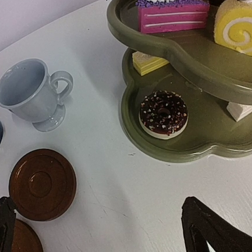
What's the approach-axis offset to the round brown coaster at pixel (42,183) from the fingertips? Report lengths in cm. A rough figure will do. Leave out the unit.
13
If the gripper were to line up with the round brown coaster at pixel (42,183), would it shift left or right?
left
